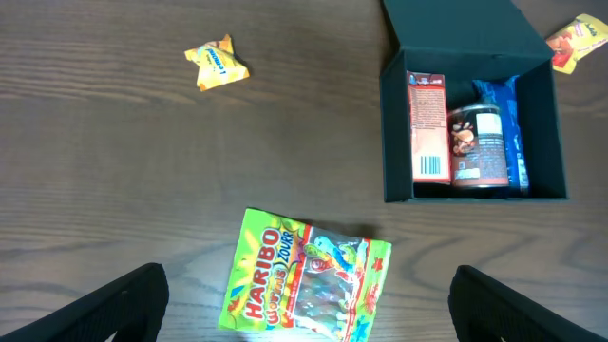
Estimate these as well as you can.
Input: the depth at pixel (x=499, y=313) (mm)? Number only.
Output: 72
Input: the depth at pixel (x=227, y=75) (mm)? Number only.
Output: 387
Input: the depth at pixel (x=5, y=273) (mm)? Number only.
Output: 363
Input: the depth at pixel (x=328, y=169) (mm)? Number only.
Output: 417
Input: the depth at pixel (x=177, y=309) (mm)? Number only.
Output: 375
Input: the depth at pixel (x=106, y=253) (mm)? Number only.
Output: 376
